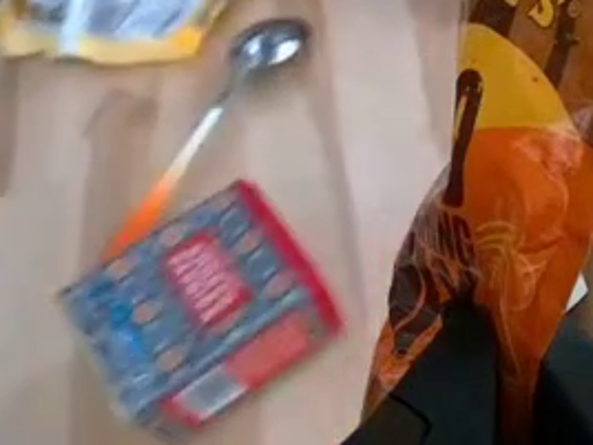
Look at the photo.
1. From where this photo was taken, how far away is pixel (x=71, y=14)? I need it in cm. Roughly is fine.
Around 40 centimeters.
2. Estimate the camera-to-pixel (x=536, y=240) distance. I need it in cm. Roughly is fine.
Somewhere near 8 centimeters.
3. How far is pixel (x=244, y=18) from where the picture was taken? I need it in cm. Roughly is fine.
About 41 centimeters.
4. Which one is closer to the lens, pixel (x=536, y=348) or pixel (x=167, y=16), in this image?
Pixel (x=536, y=348).
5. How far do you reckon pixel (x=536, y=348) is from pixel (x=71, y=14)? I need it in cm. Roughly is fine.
About 37 centimeters, straight-line.
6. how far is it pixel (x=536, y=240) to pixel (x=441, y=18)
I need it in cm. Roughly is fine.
32 centimeters or so.
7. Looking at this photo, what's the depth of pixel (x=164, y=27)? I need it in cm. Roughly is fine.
Close to 39 centimeters.
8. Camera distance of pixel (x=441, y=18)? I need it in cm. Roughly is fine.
About 37 centimeters from the camera.
